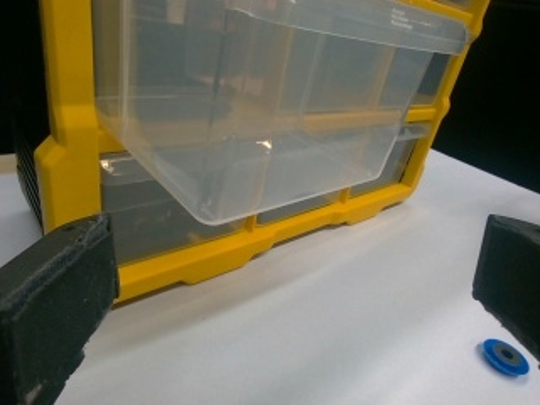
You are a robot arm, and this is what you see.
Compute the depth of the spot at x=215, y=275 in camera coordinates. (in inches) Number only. 11.0
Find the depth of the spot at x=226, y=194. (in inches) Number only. 5.0
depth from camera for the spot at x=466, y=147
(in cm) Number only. 78.9
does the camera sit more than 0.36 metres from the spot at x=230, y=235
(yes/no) no
